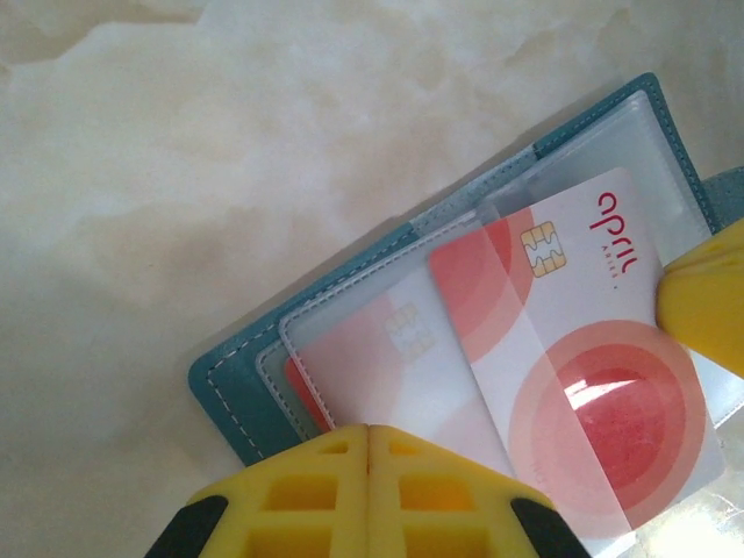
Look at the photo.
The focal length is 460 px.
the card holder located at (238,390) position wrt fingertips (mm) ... 25 to the left, 14 up and 2 forward
